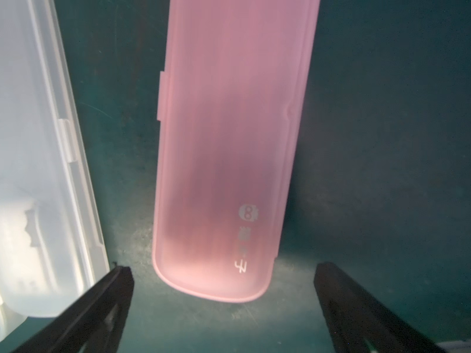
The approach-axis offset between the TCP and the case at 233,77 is 2.6 inches.
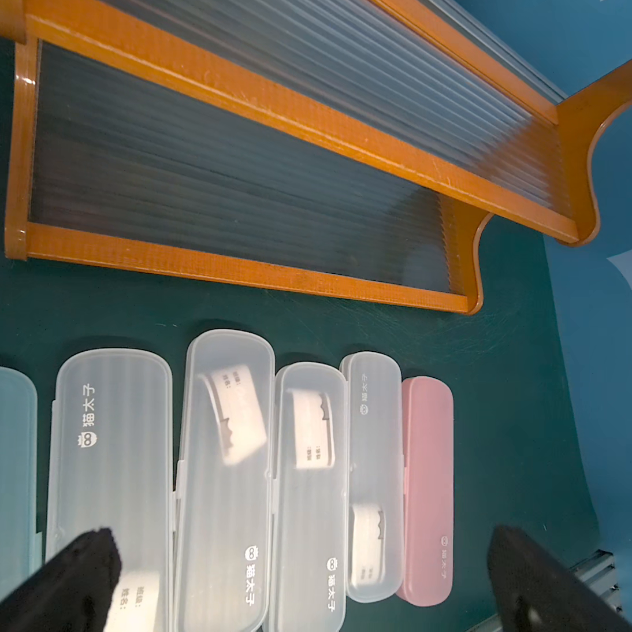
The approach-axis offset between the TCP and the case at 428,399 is 11.1 inches.
